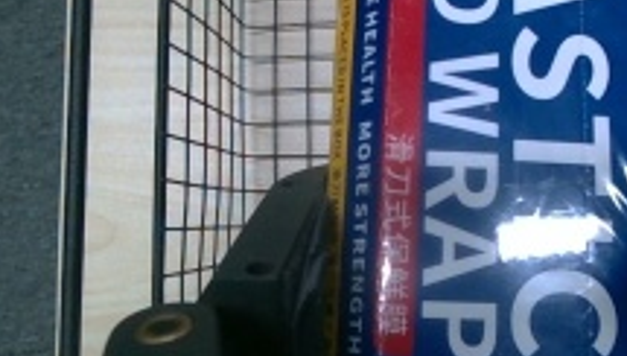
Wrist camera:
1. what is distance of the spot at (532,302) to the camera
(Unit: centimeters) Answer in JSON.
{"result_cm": 7.5}
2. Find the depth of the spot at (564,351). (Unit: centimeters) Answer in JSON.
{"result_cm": 7.4}
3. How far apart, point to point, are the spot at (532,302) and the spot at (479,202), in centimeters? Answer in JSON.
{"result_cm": 1.4}
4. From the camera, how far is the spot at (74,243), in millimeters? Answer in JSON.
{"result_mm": 139}
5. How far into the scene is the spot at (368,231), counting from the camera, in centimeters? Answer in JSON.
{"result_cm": 7.9}
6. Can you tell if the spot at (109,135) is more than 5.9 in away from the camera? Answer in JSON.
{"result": true}
